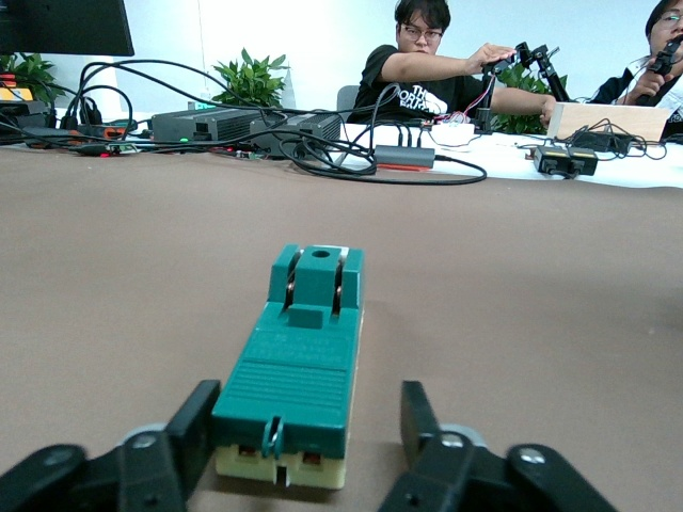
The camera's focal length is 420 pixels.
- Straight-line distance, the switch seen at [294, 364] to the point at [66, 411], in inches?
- 3.9 in.
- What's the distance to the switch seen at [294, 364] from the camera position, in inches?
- 6.0 in.
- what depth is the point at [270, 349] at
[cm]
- 15.9 cm.
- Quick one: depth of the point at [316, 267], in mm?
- 188 mm.
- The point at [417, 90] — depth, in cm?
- 159.5 cm.
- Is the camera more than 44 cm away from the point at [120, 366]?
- No.
